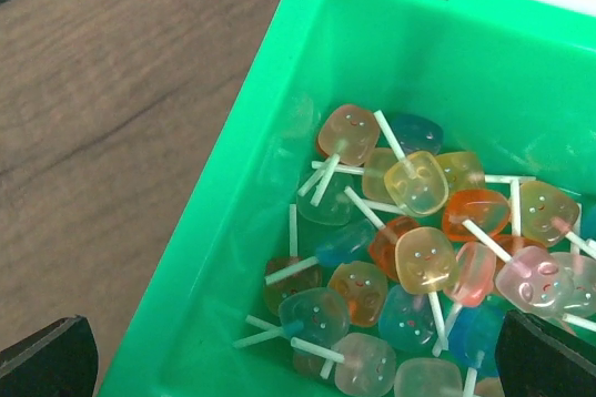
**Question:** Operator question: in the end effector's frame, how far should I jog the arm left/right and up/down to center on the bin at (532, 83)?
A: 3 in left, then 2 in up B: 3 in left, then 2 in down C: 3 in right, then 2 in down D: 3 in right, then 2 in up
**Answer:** D

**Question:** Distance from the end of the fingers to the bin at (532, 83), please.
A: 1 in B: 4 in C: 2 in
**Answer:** B

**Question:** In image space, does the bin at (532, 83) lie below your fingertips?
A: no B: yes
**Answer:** A

